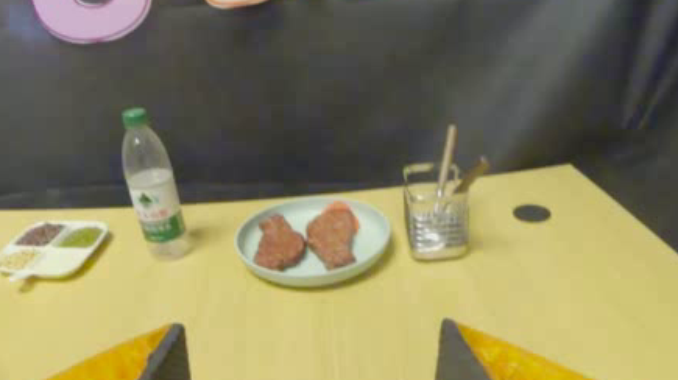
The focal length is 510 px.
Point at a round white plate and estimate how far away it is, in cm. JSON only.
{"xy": [312, 274], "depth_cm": 60.4}
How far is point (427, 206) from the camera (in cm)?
67.7
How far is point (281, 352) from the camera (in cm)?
49.7
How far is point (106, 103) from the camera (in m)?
0.952
